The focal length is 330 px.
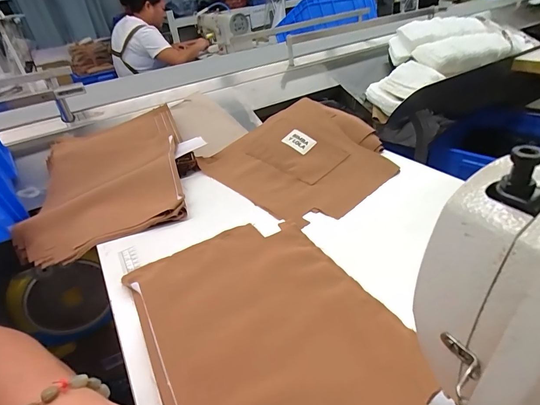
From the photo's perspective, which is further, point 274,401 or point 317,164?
point 317,164

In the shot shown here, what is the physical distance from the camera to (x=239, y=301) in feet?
1.210

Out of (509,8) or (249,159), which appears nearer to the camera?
(249,159)

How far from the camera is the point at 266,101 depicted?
1047 millimetres

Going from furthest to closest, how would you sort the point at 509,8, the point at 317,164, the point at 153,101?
the point at 509,8, the point at 153,101, the point at 317,164

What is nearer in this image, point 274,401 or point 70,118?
point 274,401

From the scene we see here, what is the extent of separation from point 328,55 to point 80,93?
85.5 cm

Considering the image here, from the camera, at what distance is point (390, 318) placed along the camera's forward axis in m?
0.331

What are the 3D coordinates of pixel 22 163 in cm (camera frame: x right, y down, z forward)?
(-57.3, -9.0, 75.9)

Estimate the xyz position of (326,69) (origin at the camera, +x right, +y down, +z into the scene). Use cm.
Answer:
(19.3, -45.6, 111.1)

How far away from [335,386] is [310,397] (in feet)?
0.079

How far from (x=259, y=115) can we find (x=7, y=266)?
0.699 metres

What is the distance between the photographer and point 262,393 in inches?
11.23

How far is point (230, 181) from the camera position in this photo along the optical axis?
60.1cm

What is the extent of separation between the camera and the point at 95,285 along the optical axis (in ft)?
2.478

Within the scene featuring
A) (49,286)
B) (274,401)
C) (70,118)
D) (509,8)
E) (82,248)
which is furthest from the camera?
(509,8)

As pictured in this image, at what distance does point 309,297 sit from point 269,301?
0.045 meters

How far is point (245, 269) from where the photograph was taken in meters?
0.409

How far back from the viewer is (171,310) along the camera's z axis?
37.1 cm

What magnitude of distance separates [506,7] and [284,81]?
1.374m

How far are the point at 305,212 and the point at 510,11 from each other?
6.114ft

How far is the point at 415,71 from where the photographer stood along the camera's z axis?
1.008 m

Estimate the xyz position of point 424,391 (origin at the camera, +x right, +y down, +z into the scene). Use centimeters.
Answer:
(12.7, 15.5, 26.7)
